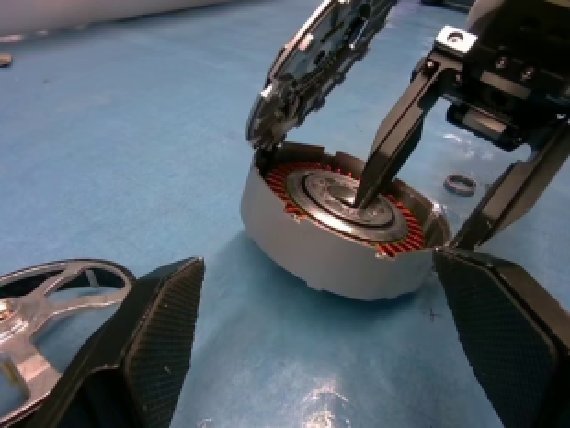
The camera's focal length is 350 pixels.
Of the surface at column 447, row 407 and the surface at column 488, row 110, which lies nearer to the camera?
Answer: the surface at column 447, row 407
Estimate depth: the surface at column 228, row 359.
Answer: roughly 13 cm
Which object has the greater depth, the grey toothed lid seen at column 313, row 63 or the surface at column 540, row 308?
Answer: the grey toothed lid seen at column 313, row 63
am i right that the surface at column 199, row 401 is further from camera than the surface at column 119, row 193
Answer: no
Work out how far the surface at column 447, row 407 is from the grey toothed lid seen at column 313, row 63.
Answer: roughly 14 cm
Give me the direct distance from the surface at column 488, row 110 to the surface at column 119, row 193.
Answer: roughly 19 cm
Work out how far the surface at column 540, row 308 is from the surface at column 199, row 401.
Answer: roughly 11 cm
